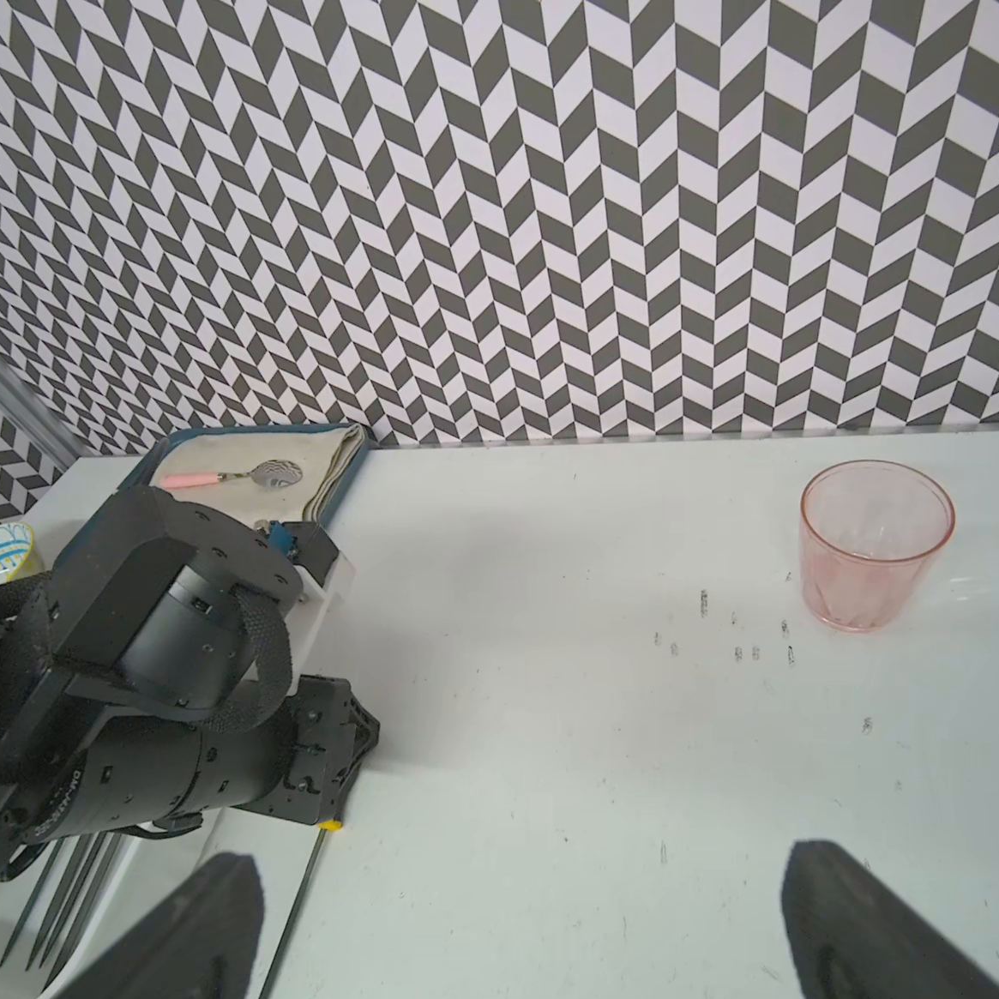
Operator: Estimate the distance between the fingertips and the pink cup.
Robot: roughly 35.3 cm
